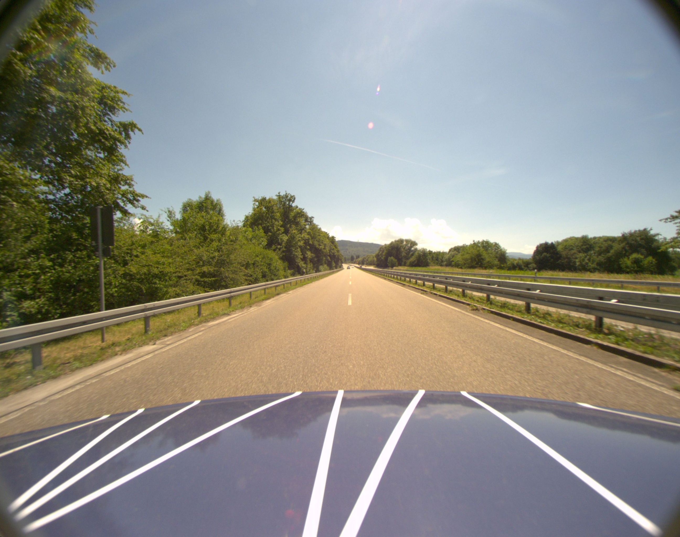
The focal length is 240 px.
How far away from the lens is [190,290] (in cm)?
1065

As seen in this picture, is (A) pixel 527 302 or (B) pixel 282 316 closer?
(A) pixel 527 302

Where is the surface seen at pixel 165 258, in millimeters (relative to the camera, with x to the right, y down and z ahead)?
(-6717, -497, 9110)

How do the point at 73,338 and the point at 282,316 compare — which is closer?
the point at 73,338

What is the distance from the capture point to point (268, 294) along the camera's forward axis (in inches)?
573

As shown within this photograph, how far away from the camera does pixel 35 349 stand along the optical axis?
366cm

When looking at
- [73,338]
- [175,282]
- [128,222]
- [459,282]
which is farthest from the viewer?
[459,282]

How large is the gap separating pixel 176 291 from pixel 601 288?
27.1 metres

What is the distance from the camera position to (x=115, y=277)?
738 cm

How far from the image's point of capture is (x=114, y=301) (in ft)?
22.6

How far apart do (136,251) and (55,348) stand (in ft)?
18.4

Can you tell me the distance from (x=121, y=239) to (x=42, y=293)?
2299 millimetres

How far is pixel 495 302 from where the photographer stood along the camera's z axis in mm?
9626

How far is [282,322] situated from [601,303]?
24.8 ft

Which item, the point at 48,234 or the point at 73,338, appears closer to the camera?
the point at 73,338

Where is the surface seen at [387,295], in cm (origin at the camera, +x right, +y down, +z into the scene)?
(257, 132, 1317)

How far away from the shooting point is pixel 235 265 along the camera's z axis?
553 inches

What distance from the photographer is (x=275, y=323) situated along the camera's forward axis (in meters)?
7.34

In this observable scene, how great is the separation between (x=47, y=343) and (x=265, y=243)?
23009 mm

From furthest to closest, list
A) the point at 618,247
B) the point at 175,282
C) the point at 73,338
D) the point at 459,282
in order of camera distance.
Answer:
1. the point at 618,247
2. the point at 459,282
3. the point at 175,282
4. the point at 73,338

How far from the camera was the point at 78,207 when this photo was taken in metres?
6.98

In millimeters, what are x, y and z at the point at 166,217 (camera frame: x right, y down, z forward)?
(-9614, -2967, 13119)

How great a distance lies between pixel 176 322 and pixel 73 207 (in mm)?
5112
